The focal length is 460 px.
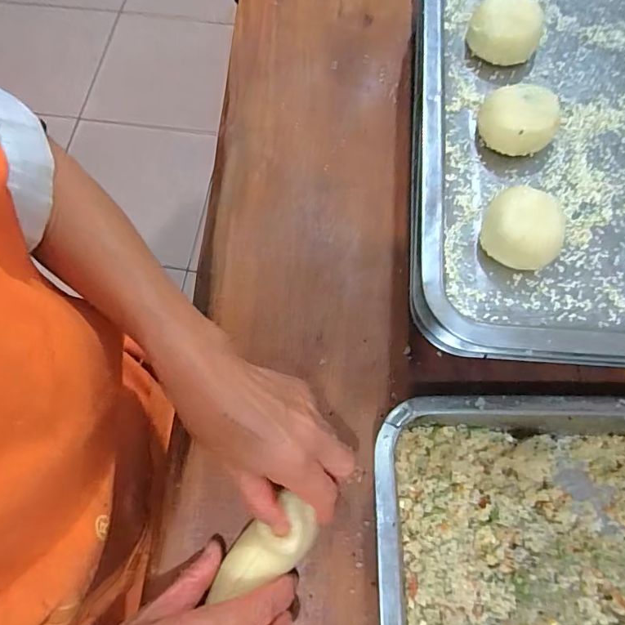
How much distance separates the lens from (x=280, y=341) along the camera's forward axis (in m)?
0.354

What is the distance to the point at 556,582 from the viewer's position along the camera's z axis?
10.06 inches

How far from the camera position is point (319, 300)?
36.8 cm

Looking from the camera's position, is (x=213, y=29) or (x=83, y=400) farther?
(x=213, y=29)

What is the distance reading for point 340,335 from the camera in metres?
0.355

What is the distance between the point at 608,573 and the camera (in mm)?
253

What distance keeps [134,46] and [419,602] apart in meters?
1.765

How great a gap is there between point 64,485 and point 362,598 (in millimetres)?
198

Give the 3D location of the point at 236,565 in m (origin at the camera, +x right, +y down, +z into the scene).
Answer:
(-0.047, 0.159, 0.281)

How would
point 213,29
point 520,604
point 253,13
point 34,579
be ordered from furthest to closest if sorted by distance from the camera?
point 213,29 > point 253,13 > point 520,604 > point 34,579

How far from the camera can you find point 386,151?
413 mm

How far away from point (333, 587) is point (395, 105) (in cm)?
40.9

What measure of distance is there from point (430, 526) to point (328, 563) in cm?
7.7

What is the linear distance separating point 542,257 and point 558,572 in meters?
0.190

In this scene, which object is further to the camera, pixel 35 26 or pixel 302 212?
pixel 35 26

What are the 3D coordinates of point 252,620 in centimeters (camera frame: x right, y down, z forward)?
(-3.4, 17.3, 25.1)

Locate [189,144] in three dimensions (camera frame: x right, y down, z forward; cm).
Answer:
(-34.6, -47.5, 130.8)

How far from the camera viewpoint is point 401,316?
36.3 centimetres

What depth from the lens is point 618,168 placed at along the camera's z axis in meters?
0.337

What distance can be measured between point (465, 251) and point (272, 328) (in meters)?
0.154

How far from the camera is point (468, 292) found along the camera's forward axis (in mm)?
298

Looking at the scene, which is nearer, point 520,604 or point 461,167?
point 520,604

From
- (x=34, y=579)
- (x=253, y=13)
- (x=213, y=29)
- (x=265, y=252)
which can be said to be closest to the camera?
(x=34, y=579)
